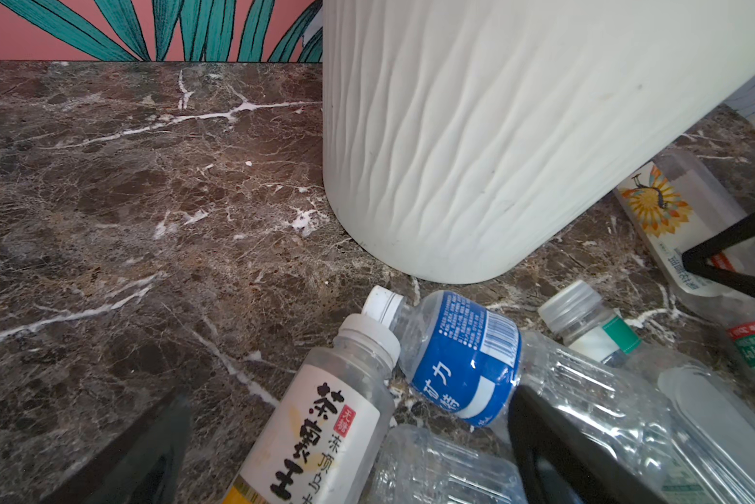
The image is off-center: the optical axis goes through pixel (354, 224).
[request] Compute the offset of the white-labelled bottle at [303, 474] from the fingertips (where they meet when closed) in the camera frame, x right, y down, z forward, in mm.
[reply] -18, 54, 48
